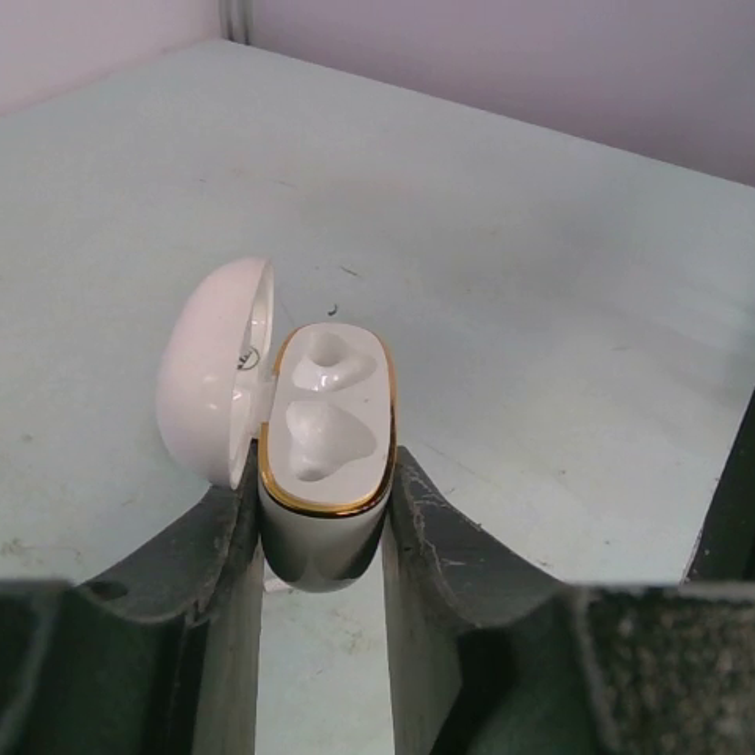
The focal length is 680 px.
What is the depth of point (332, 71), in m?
0.769
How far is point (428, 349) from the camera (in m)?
0.432
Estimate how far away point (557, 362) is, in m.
0.425
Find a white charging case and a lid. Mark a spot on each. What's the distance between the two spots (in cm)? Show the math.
White charging case: at (302, 400), depth ≈ 12.1 cm
Lid: at (211, 373), depth ≈ 10.2 cm
Difference in the image plane ≈ 1.3 cm
Depth difference = 12.1 - 10.2 = 1.9 cm
Straight-line distance = sqrt(difference in the image plane^2 + depth difference^2) = sqrt(1.3^2 + 1.9^2) = 2.3 cm
